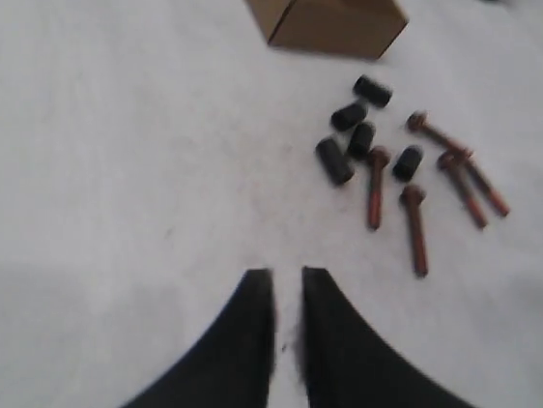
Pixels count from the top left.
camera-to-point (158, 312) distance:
194 millimeters.
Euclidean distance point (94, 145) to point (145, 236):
53 millimeters.
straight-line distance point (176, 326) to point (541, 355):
201 millimeters.
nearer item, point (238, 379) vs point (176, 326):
Point (238, 379).
